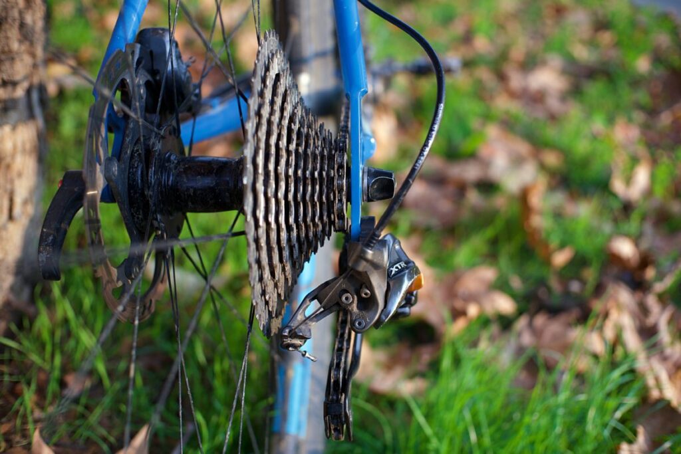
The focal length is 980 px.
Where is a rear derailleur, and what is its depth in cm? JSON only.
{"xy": [359, 311], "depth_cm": 58.3}
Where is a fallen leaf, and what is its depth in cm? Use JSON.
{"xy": [396, 368], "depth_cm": 84.9}
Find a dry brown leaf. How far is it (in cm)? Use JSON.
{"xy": [535, 218], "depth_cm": 100.2}
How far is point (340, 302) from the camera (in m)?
0.585
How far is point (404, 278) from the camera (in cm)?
59.4
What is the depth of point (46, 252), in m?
0.569
